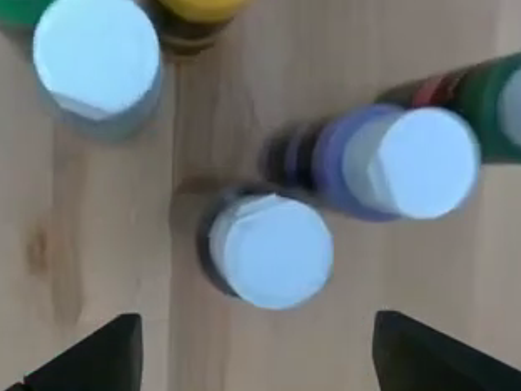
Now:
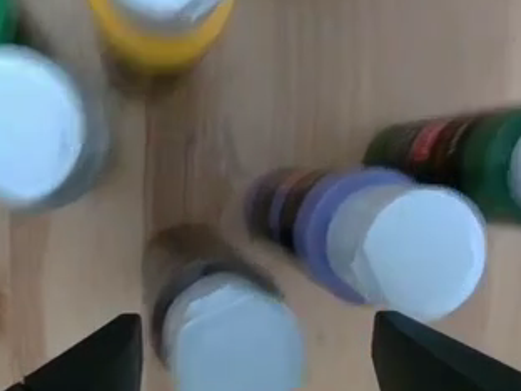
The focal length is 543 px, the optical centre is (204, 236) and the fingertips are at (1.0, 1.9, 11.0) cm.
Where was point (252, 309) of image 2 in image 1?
[291, 212]
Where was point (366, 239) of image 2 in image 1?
[379, 147]
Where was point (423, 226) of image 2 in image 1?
[425, 138]
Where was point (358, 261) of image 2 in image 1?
[372, 167]
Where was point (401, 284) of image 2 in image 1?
[406, 189]
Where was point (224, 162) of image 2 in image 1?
[244, 120]
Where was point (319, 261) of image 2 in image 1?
[336, 181]
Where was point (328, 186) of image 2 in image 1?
[341, 120]
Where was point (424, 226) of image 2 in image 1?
[426, 138]
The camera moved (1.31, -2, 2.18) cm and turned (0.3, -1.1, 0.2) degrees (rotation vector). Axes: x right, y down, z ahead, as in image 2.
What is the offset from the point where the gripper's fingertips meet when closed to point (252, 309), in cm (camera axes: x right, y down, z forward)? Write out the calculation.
Match in image 1: (291, 212)
Lens distortion: small
Corrected for the turn = (291, 212) rotated by (-0.3, 1.1, -0.2) degrees = (302, 214)
Parallax in y = 214 − 309 = -95 px
Pixels from centre = 214 − 236 = -22 px
Depth = (focal length × move down − pixels from centre × move ahead) ÷ parallax = (543 × (-2) − (-22) × 2.18) ÷ (-95) = (-1086 − (-47.96)) ÷ (-95) = -1038.04 ÷ (-95) = 10.9 cm
Right of the camera = (x − centre x) × depth ÷ focal length = (252 − 204) × 10.9 ÷ 543 = 1.0 cm
Down from the camera = (y − centre y) × depth ÷ focal length = (309 − 236) × 10.9 ÷ 543 = 1.5 cm
Offset = (right, down, depth) − fingertips = (1.0, 1.5, 10.9) − (1.0, 1.9, 11.0) = (0.0, -0.4, -0.1) cm
Between the fingers? yes
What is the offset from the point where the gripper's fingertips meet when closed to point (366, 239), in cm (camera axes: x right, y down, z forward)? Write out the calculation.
Match in image 1: (379, 147)
Lens distortion: small
Corrected for the turn = (379, 147) rotated by (-0.3, 1.1, -0.2) degrees = (390, 149)
Parallax in y = 149 − 239 = -90 px
Pixels from centre = 149 − 236 = -87 px
Depth = (focal length × move down − pixels from centre × move ahead) ÷ parallax = (543 × (-2) − (-87) × 2.18) ÷ (-90) = (-1086 − (-189.66)) ÷ (-90) = -896.34 ÷ (-90) = 10.0 cm
Right of the camera = (x − centre x) × depth ÷ focal length = (366 − 204) × 10.0 ÷ 543 = 3.0 cm
Down from the camera = (y − centre y) × depth ÷ focal length = (239 − 236) × 10.0 ÷ 543 = 0.1 cm
Offset = (right, down, depth) − fingertips = (3.0, 0.1, 10.0) − (1.0, 1.9, 11.0) = (2.0, -1.8, -1.0) cm
Between the fingers? no
